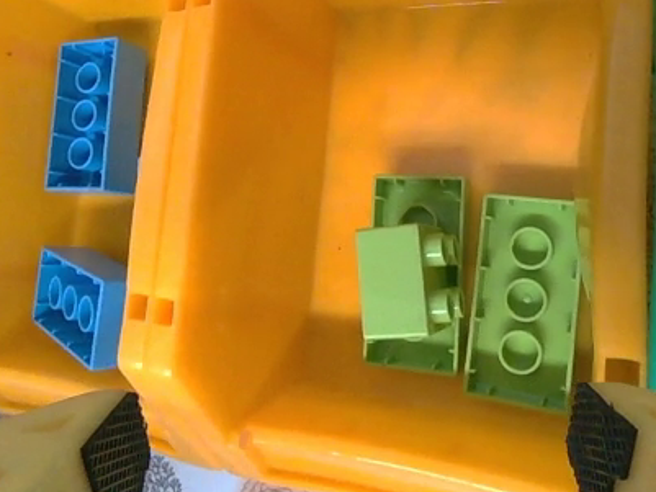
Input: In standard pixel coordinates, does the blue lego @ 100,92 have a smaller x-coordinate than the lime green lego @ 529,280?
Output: Yes.
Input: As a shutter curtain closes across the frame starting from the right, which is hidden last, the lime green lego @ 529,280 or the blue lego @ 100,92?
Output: The blue lego.
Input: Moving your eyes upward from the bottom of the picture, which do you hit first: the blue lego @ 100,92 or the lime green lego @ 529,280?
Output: The lime green lego.
